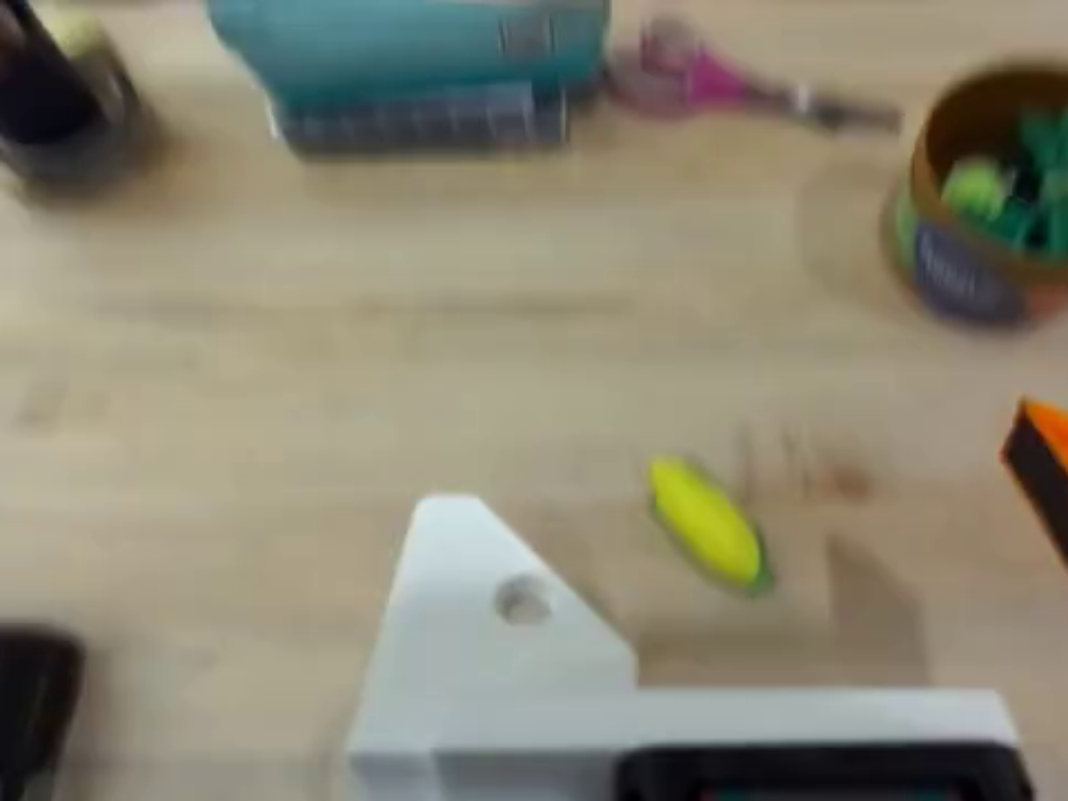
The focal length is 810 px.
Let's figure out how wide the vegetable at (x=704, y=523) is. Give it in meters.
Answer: Maybe 0.041 meters.
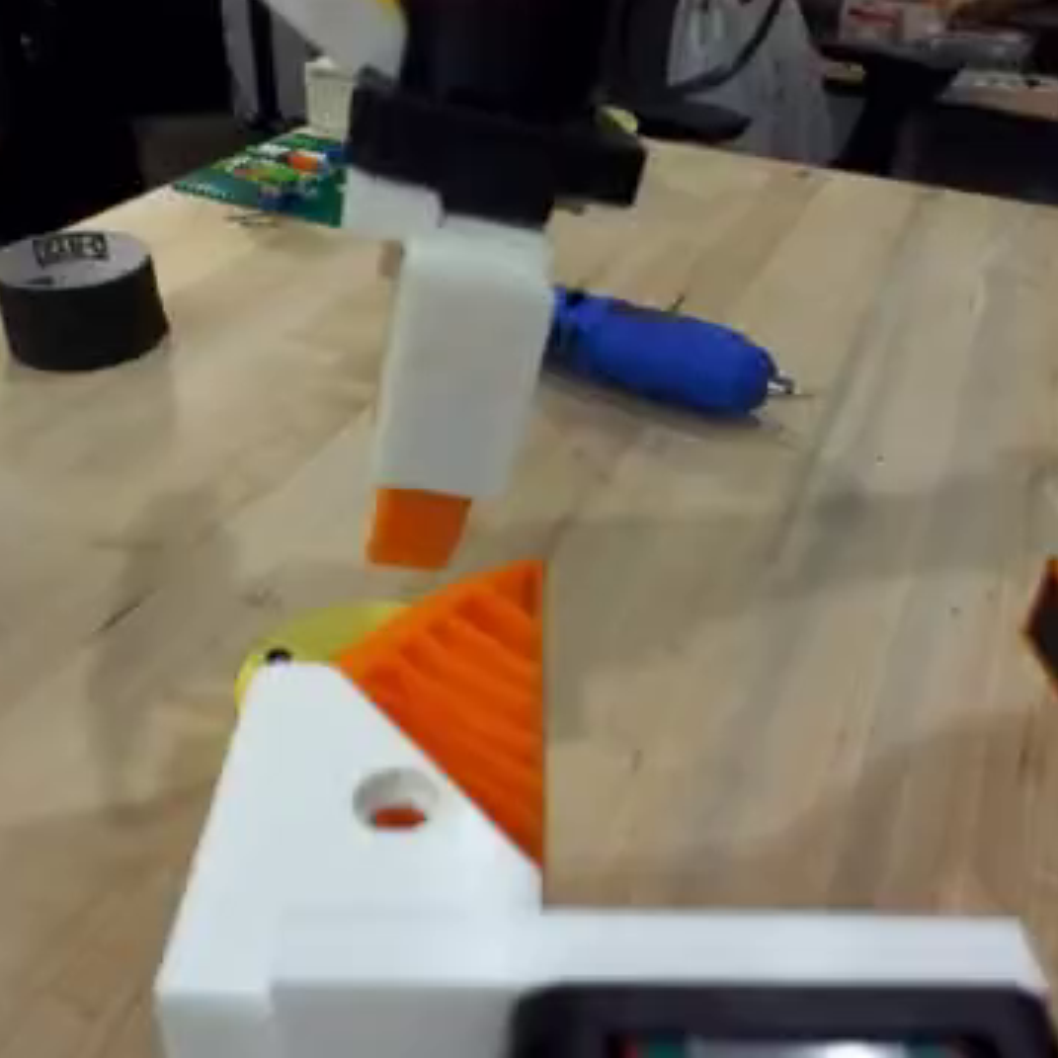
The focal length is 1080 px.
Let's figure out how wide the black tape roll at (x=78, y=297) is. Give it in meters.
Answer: Maybe 0.082 meters.
